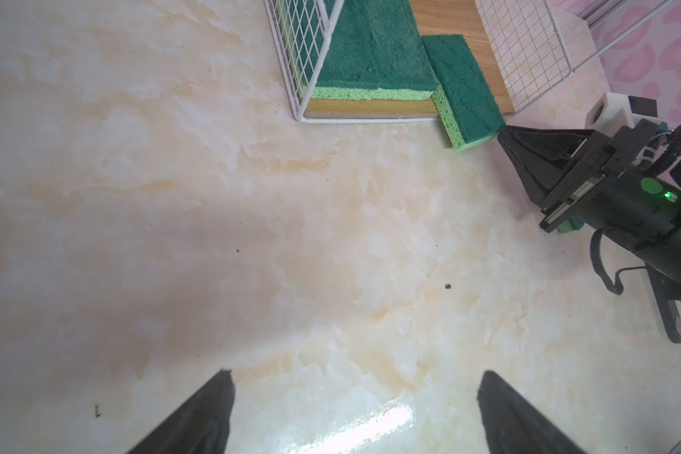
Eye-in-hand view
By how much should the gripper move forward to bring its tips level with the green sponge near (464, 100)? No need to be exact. 25 cm
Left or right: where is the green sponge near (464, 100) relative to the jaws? right
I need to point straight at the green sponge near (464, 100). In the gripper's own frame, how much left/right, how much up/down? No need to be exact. 12 cm to the right and 8 cm up
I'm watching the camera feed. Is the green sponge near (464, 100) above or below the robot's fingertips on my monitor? above
